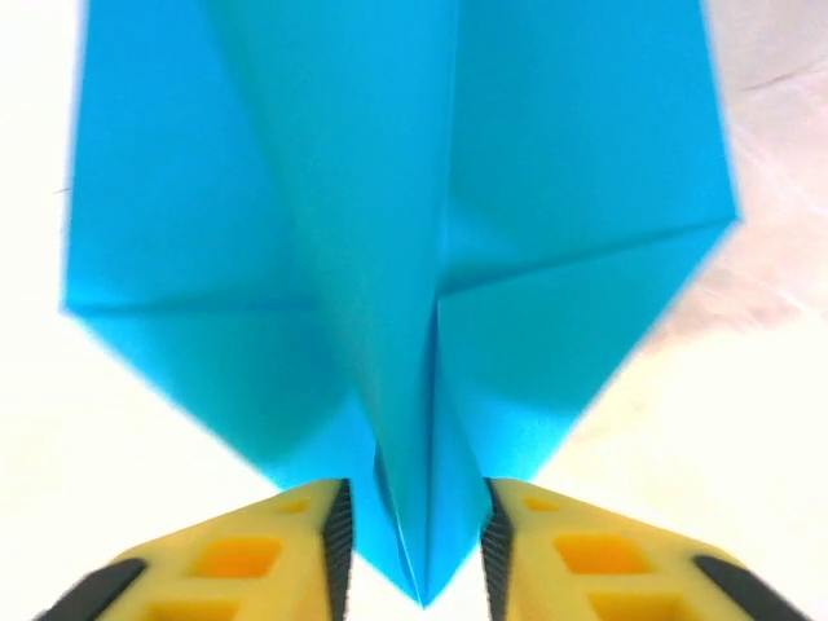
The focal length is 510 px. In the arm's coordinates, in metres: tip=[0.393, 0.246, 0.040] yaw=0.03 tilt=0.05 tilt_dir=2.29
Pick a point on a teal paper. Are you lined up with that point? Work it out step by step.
Teal paper: pixel (381, 232)
Going straight down, the gripper lands at: (417, 450)
Error right in the picture ≈ -0.007 m
Error up in the picture ≈ 0.046 m
Picture right, in the arm's axes = (cos(yaw), sin(yaw)) = (cos(0.03), sin(0.03)) = (1.000, 0.030)
Picture up, in the arm's axes = (-sin(yaw), cos(yaw)) = (-0.030, 1.000)
Move = error right × picture right + error up × picture up = -0.007 × (1.000, 0.030) + 0.046 × (-0.030, 1.000) = (-0.008, 0.046) m
Target = tip + move = (0.393, 0.246) + (-0.008, 0.046) = (0.385, 0.292) m
Distance to move = √((-0.008)² + 0.046²) = 0.047 m
Lined up (within 0.02 m)? 0.047 ≥ 0.02, so no
